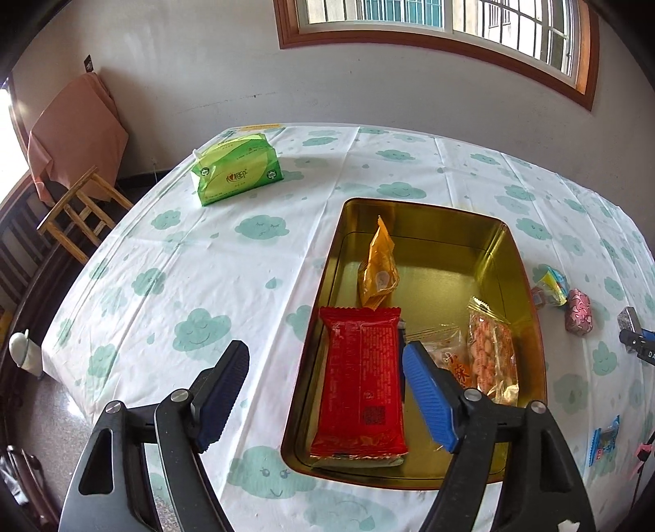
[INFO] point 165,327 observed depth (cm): 22.6
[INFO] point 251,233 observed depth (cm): 29.8
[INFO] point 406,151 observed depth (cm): 40.9
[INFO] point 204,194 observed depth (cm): 33.0
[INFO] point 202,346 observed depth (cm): 21.2
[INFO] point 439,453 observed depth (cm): 14.2
